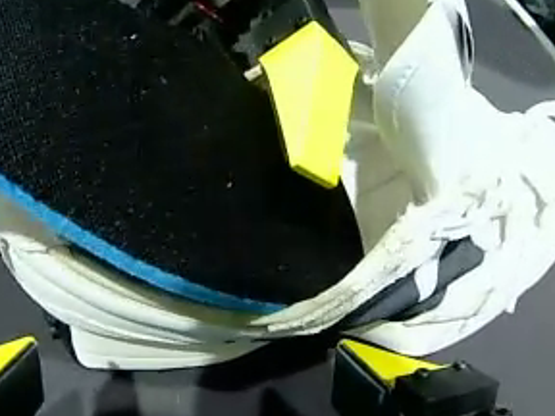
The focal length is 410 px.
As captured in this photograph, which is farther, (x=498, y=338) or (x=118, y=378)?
(x=498, y=338)

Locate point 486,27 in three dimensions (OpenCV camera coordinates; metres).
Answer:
(0.219, -0.176, 0.345)

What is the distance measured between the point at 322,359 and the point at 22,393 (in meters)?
0.139

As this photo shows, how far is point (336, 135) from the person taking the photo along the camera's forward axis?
0.335ft

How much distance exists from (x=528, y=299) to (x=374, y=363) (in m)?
0.175

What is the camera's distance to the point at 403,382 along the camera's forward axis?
8.0 cm

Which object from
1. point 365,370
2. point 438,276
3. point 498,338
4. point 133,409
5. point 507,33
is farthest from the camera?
point 507,33

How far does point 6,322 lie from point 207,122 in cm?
16.2

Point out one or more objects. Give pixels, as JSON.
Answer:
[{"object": "shoe", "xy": [432, 145]}]

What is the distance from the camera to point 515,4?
39.5 centimetres

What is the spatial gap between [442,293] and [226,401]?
105 millimetres

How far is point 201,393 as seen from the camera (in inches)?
6.72

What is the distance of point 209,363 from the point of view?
0.559ft

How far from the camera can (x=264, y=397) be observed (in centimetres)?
17.4

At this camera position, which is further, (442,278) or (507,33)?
(507,33)

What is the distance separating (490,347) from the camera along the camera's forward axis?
196 mm

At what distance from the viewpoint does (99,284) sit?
0.103 metres

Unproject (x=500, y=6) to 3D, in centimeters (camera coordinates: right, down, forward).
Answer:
(26.7, -22.3, 37.7)
